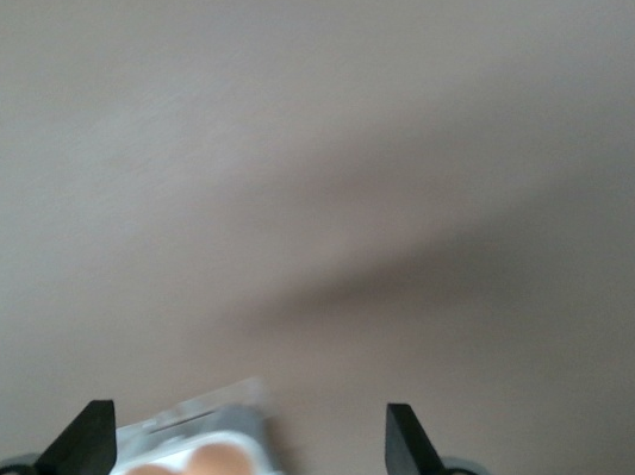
Query: Please tell me the depth of the box at (257, 435) as seen from the camera.
Result: 28.2 cm, roughly.
